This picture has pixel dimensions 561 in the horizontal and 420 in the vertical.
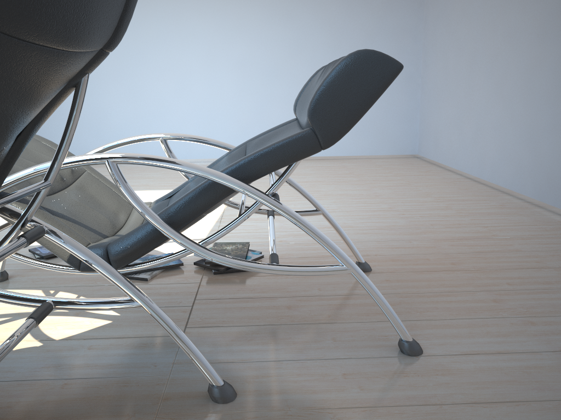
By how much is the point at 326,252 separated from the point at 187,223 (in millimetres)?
1215

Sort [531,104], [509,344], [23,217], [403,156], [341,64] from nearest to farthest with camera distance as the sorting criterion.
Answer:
[23,217] → [341,64] → [509,344] → [531,104] → [403,156]

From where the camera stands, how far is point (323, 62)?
6.04 m

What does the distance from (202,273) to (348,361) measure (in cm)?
100

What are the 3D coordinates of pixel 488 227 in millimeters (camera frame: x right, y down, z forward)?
(1300, 108, 3037)

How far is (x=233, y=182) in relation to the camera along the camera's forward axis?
143cm

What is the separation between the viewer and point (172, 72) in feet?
19.7

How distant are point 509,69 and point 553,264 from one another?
2.17 metres

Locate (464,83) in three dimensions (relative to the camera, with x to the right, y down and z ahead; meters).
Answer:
(1.83, -1.26, 4.81)

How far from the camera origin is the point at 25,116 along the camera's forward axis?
2.94ft

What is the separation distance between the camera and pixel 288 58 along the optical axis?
19.7ft

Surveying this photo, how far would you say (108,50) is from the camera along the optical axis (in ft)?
3.55

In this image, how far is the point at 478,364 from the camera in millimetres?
1510

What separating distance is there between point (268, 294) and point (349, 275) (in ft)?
1.40

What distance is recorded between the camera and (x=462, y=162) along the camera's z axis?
4.91 meters

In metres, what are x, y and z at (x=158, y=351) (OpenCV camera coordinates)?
(-0.41, 0.47, 1.62)

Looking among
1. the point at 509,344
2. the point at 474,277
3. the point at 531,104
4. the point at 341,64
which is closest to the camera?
the point at 341,64

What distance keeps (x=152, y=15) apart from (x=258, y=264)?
523 cm

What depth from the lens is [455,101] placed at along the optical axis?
505cm

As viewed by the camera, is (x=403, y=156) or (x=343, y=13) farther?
(x=403, y=156)

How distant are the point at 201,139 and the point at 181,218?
0.73 meters

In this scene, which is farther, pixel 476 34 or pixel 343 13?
pixel 343 13

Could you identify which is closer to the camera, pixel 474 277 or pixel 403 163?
pixel 474 277
